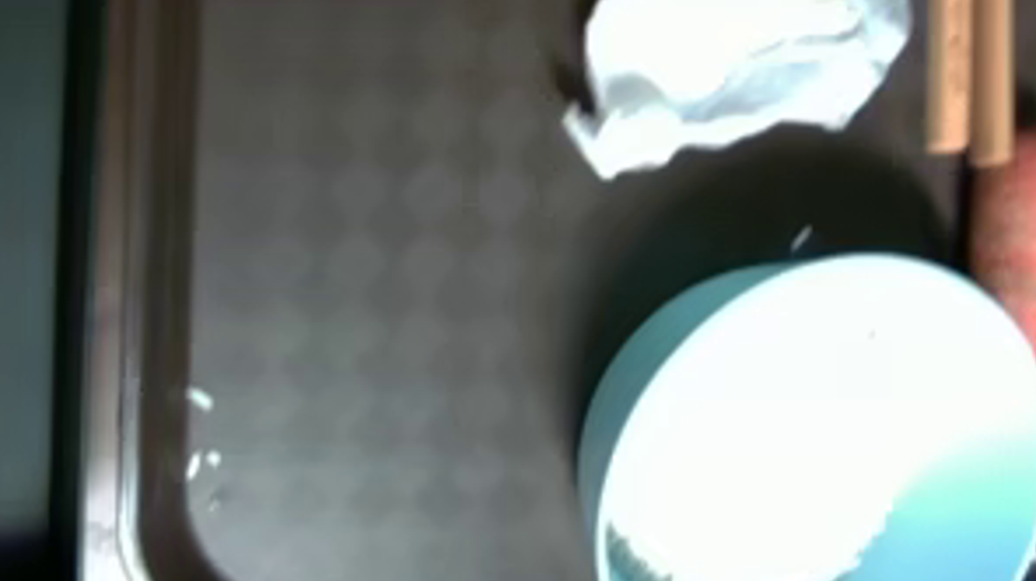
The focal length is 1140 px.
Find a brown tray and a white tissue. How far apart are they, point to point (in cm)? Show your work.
Brown tray: at (400, 278), depth ~ 27.5 cm
White tissue: at (743, 40), depth ~ 25.2 cm
Difference across the image ~ 9.3 cm
Depth difference = 27.5 - 25.2 = 2.3 cm
Total distance = sqrt(difference across the image**2 + depth difference**2) = sqrt(9.3**2 + 2.3**2) = 9.6 cm
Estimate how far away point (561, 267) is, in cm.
28.5
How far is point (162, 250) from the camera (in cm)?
25.8
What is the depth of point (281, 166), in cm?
26.3
